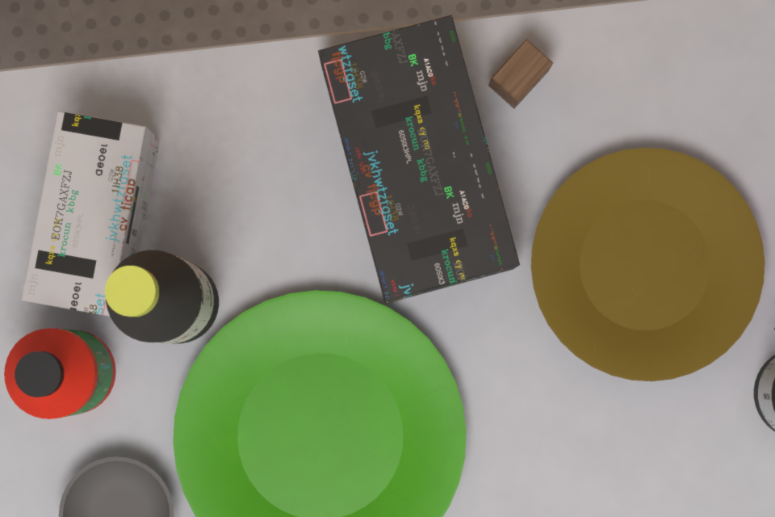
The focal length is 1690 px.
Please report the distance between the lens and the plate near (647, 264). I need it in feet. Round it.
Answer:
The camera sees the plate near (647, 264) at a depth of 4 ft.
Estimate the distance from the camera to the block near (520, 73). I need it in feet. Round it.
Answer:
Judging by eye, the block near (520, 73) is 4 ft from the camera.
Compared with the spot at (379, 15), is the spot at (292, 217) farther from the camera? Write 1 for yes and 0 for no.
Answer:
0
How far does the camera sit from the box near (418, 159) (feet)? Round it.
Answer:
Relative to the camera, the box near (418, 159) sits at a depth of 4 ft.
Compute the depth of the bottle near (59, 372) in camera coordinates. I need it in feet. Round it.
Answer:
In this image, the depth of the bottle near (59, 372) is roughly 4 ft.
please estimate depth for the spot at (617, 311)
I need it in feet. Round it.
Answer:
The spot at (617, 311) appears at a camera distance of 4 ft.
